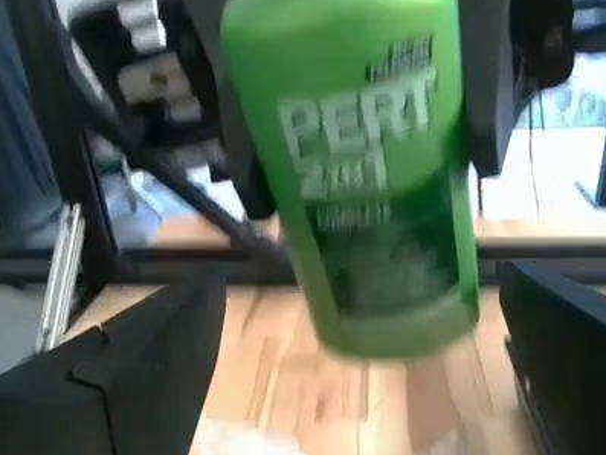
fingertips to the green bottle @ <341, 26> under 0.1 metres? yes
